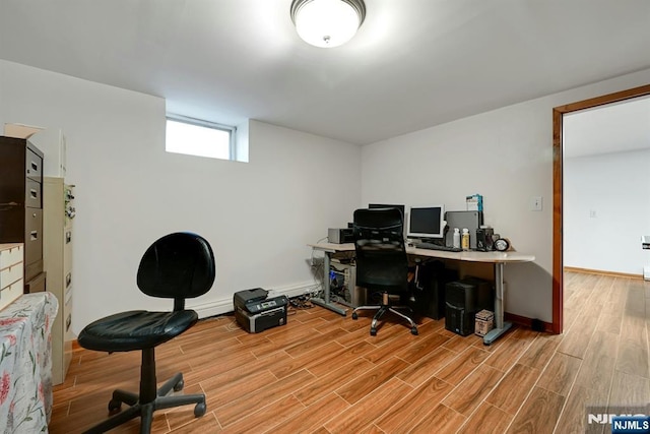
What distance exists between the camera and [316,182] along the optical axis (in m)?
3.68

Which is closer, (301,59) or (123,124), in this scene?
(301,59)

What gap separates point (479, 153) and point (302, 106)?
2.01 m

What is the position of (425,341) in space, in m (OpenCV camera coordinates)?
(0.87, 1.07, 2.25)

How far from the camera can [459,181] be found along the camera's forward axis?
305 centimetres

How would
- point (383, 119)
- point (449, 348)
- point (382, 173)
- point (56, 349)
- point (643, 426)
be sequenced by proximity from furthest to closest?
1. point (382, 173)
2. point (383, 119)
3. point (449, 348)
4. point (56, 349)
5. point (643, 426)

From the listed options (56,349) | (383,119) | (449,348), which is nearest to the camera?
(56,349)

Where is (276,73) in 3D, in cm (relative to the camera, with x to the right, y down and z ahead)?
(-38, -113, 205)

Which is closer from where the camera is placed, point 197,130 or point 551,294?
point 551,294

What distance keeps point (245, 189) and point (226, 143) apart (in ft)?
2.39

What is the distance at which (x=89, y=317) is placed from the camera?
220 centimetres

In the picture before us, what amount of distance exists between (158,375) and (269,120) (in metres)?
2.63

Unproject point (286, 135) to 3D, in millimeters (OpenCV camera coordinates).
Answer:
(-495, -1057, 3379)

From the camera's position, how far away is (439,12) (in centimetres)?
142

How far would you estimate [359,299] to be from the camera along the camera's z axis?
304cm

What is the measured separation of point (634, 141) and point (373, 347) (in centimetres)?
522

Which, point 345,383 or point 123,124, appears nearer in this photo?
point 345,383

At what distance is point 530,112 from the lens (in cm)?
253

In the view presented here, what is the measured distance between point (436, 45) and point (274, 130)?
2.08m

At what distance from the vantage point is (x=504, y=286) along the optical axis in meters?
2.73

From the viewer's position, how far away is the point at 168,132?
9.37ft

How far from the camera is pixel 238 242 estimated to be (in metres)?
2.99

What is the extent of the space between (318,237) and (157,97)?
7.86ft
